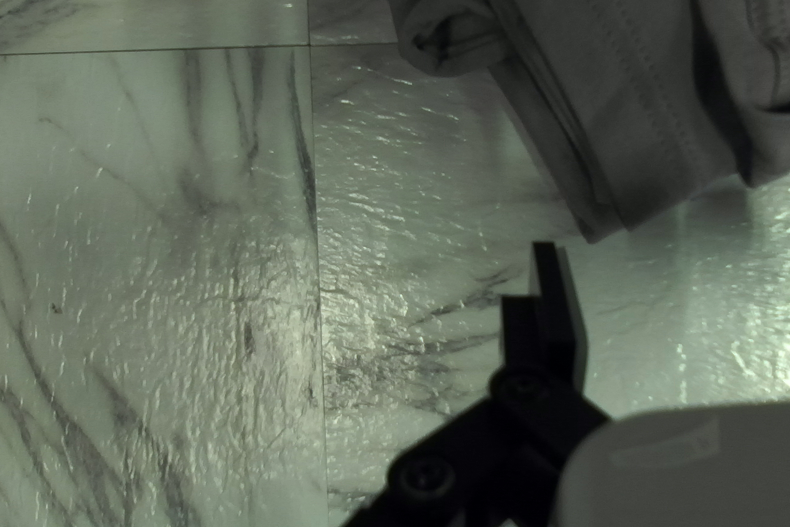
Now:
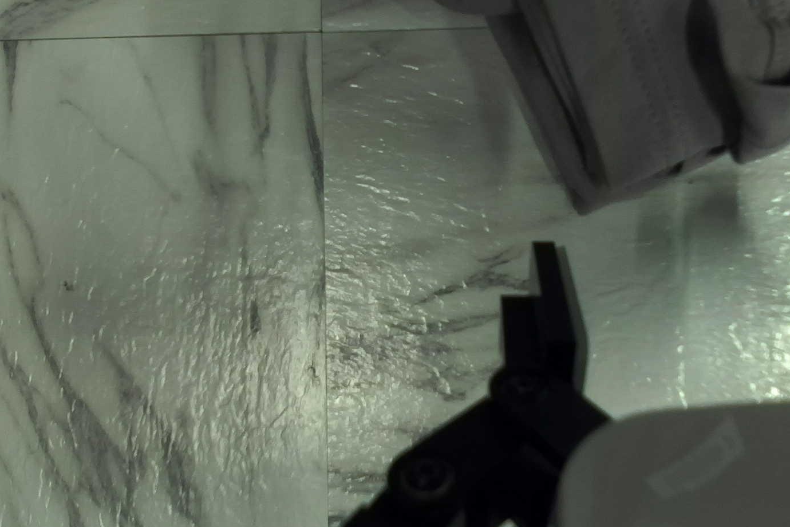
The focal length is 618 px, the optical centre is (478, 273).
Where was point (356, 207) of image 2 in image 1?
[350, 226]
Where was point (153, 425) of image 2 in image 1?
[149, 447]
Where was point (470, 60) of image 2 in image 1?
[465, 74]
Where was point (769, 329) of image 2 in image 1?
[772, 347]
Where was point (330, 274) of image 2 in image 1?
[325, 295]
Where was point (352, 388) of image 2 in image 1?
[351, 408]
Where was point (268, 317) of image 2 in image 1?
[262, 339]
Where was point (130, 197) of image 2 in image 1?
[116, 218]
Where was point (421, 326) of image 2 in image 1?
[419, 346]
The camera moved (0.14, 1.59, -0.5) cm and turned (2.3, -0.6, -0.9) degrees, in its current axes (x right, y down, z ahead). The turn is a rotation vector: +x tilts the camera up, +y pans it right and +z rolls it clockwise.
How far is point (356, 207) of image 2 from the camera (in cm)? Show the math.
Same point in image 1: (350, 226)
Lens distortion: small
Corrected for the turn = (350, 226) rotated by (-2.3, 0.6, 0.9) degrees = (358, 249)
Parallax in y = 249 − 207 = 42 px
Pixels from centre = 249 − 273 = -24 px
Depth = (focal length × move down − pixels from centre × move ahead) / parallax = (618 × 1.59 − (-24) × (-0.5)) / 42 = (982.62 − 12) / 42 = 970.62 / 42 = 23.1 cm
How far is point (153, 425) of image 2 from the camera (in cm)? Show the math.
Same point in image 1: (149, 447)
Lens distortion: small
Corrected for the turn = (149, 447) rotated by (-2.3, 0.6, 0.9) degrees = (150, 468)
Parallax in y = 468 − 425 = 43 px
Pixels from centre = 468 − 273 = 195 px
Depth = (focal length × move down − pixels from centre × move ahead) / parallax = (618 × 1.59 − 195 × (-0.5)) / 43 = (982.62 − (-97.5)) / 43 = 1080.12 / 43 = 25.1 cm
